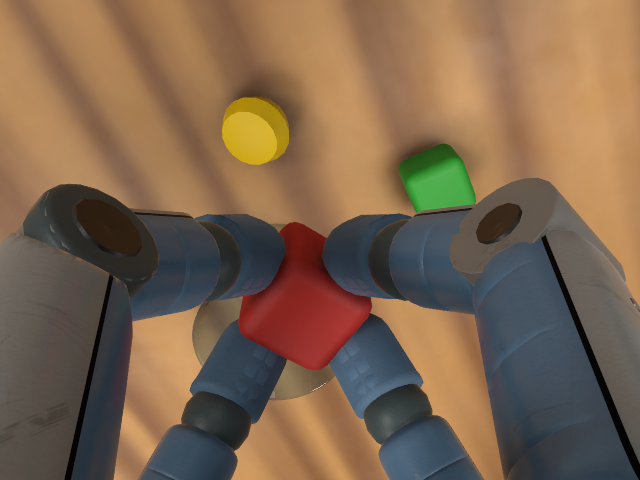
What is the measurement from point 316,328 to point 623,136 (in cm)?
20.2

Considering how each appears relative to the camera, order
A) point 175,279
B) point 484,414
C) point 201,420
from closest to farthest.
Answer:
point 175,279
point 201,420
point 484,414

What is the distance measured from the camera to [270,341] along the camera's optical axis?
0.147 m

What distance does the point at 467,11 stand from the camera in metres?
0.232

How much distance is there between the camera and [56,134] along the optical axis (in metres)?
0.251

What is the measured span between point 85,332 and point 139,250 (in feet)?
0.079

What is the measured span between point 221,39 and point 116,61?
0.158 ft

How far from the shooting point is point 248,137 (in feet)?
0.753

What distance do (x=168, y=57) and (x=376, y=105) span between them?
0.317 feet

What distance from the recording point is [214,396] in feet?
0.464

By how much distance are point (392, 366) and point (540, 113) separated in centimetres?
16.7

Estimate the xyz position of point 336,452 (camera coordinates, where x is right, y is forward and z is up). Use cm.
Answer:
(1.1, 35.3, -14.1)

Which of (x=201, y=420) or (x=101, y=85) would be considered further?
(x=101, y=85)

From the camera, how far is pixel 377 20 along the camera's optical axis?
0.762ft

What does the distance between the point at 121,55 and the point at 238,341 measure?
154 millimetres

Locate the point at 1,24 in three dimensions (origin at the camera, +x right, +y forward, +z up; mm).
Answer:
(-137, 228, 93)

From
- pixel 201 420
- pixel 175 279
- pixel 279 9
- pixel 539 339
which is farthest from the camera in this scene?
pixel 279 9

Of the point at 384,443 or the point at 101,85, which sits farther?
the point at 101,85

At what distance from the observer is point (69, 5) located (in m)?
0.226

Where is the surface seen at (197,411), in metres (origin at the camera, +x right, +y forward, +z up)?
(-0.032, 0.139, -0.045)

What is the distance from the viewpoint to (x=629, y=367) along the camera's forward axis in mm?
57

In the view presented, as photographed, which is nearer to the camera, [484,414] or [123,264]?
[123,264]

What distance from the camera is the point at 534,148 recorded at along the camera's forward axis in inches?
10.28
